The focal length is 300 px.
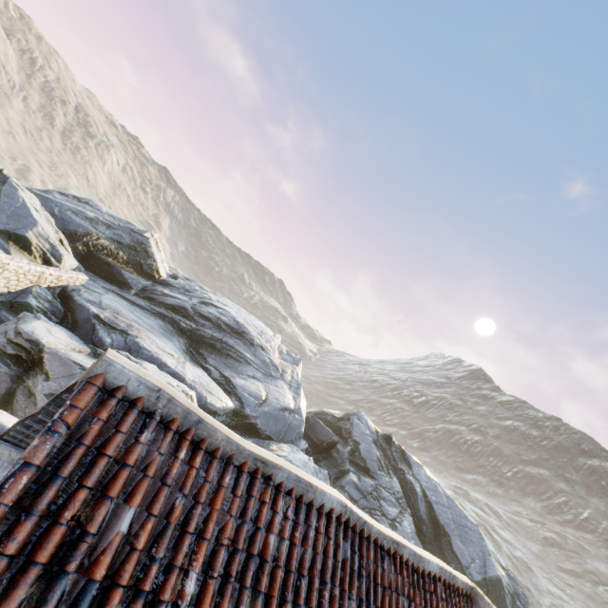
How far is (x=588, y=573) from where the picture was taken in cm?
4550

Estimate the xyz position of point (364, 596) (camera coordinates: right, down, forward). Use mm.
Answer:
(751, 3635, 3783)

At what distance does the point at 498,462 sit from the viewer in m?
72.6

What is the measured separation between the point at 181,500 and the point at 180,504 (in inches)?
1.3

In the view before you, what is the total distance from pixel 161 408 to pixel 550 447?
105 metres

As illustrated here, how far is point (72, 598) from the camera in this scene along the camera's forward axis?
191 cm

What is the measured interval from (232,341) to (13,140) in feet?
329

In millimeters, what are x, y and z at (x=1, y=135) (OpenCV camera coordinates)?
(-73218, -40804, 73562)

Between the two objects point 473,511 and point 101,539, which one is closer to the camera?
point 101,539

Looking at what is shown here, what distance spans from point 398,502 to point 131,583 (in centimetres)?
1955

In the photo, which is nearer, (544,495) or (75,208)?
(75,208)

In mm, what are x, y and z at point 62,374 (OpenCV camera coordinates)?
(-6679, 1955, 8398)

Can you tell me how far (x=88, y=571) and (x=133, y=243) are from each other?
21349 mm

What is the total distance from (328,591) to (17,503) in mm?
3199

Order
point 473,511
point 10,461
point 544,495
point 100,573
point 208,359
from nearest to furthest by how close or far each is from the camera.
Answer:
point 100,573
point 10,461
point 208,359
point 473,511
point 544,495

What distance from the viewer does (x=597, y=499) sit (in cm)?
6644

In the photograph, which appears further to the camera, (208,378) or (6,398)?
(208,378)

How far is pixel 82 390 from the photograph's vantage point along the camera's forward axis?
7.75 feet

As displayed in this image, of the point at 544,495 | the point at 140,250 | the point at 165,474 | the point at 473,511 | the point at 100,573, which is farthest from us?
the point at 544,495

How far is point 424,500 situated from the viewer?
18.9 metres

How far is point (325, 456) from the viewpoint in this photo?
20922mm

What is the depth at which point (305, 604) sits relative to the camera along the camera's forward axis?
312 cm

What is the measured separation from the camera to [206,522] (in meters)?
2.69
